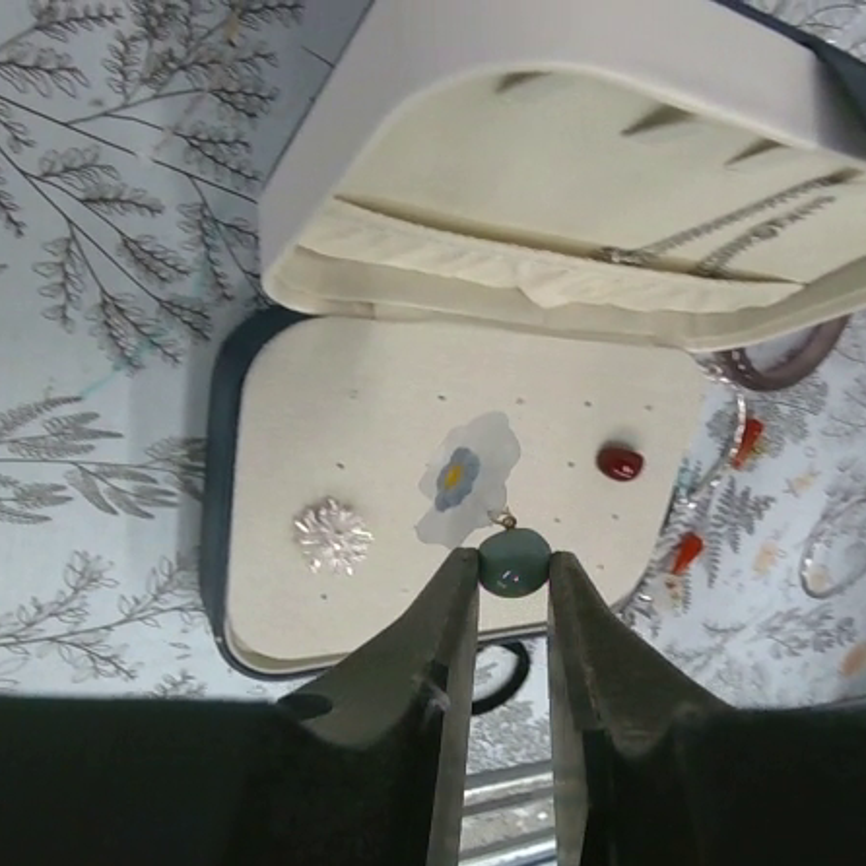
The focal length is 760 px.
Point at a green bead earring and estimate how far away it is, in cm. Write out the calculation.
Location: (515, 554)
Edge pixels: (488, 591), (533, 533)
Size in the image = √((533 − 488)² + (591 − 533)²) = 73 px
True size ≈ 1.4 cm
Depth = focal length × true size ÷ size in the image = 760 × 1.4 ÷ 73 = 14.6 cm
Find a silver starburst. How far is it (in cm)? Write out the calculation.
Location: (331, 534)
Edge pixels: (304, 553), (363, 523)
Size in the image = √((363 − 304)² + (553 − 523)²) = 66 px
True size ≈ 1.8 cm
Depth = focal length × true size ÷ size in the image = 760 × 1.8 ÷ 66 = 20.7 cm
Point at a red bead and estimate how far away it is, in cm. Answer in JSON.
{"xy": [620, 465], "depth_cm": 24.9}
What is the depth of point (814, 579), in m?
0.422
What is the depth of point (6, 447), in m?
0.189
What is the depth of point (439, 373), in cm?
20.6
